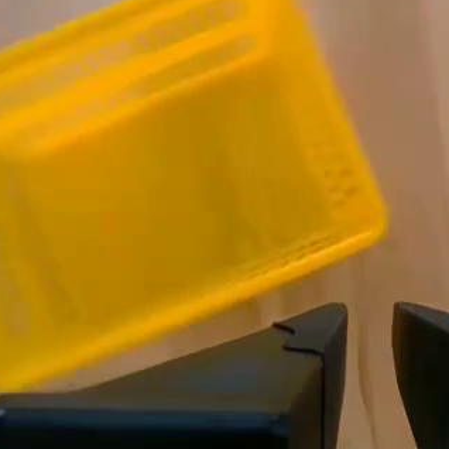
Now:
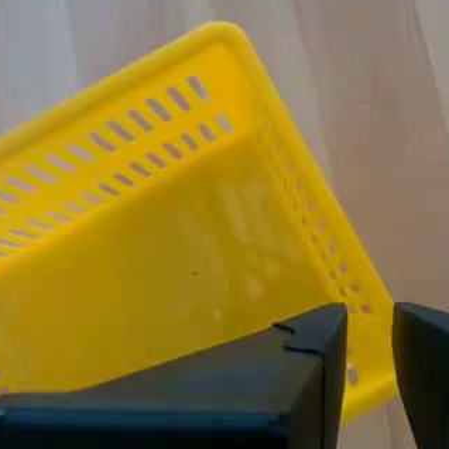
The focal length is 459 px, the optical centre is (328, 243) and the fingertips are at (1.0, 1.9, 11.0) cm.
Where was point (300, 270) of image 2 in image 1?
[305, 185]
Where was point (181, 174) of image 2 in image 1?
[209, 83]
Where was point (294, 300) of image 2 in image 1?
[297, 213]
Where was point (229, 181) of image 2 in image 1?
[250, 96]
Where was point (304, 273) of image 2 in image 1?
[308, 188]
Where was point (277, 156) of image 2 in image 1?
[298, 78]
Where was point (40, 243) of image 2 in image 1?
[80, 129]
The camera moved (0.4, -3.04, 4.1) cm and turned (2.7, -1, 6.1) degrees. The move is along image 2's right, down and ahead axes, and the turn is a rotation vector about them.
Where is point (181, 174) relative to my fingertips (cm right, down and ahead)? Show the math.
Same point in image 1: (209, 83)
Lens distortion: small
With the camera's turn undone = (209, 83) rotated by (-2.7, 1, -6.1) degrees = (204, 120)
Disparity in y = 120 - 174 = -54 px
Pixels from centre = 120 - 243 = -123 px
Depth = (focal length * move down - pixels from centre * move ahead) / disparity = (459 * (-3.04) - (-123) * 4.1) / (-54) = (-1395.36 - (-504.3)) / (-54) = -891.06 / (-54) = 16.5 cm
Right of the camera = (x - centre x) * depth / focal length = (181 - 328) * 16.5 / 459 = -5.3 cm
Down from the camera = (y - centre y) * depth / focal length = (174 - 243) * 16.5 / 459 = -2.5 cm
From the fingertips = (right, down, depth) - fingertips = (-5.3, -2.5, 16.5) - (1.0, 1.9, 11.0) = (-6.3, -4.4, 5.5) cm
If I closed now, would that point be between the fingertips? no
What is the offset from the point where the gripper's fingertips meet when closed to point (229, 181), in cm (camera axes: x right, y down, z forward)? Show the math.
Same point in image 1: (250, 96)
Lens distortion: small
With the camera's turn undone = (250, 96) rotated by (-2.7, 1, -6.1) degrees = (245, 128)
Disparity in y = 128 - 181 = -53 px
Pixels from centre = 128 - 243 = -115 px
Depth = (focal length * move down - pixels from centre * move ahead) / disparity = (459 * (-3.04) - (-115) * 4.1) / (-53) = (-1395.36 - (-471.5)) / (-53) = -923.86 / (-53) = 17.4 cm
Right of the camera = (x - centre x) * depth / focal length = (229 - 328) * 17.4 / 459 = -3.8 cm
Down from the camera = (y - centre y) * depth / focal length = (181 - 243) * 17.4 / 459 = -2.4 cm
From the fingertips = (right, down, depth) - fingertips = (-3.8, -2.4, 17.4) - (1.0, 1.9, 11.0) = (-4.8, -4.3, 6.4) cm
If I closed now, would that point be between the fingertips? no
